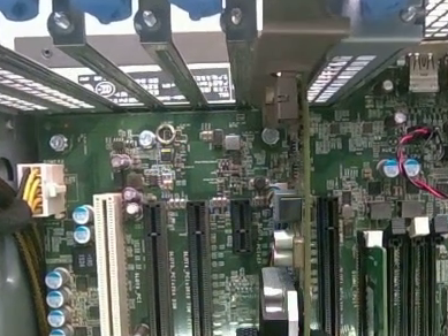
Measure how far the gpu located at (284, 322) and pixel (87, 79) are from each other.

10.1 centimeters

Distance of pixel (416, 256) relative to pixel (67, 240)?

16.7 centimeters

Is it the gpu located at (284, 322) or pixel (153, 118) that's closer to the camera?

the gpu located at (284, 322)

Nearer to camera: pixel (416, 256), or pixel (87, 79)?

pixel (87, 79)

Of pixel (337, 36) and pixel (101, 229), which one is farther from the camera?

pixel (101, 229)

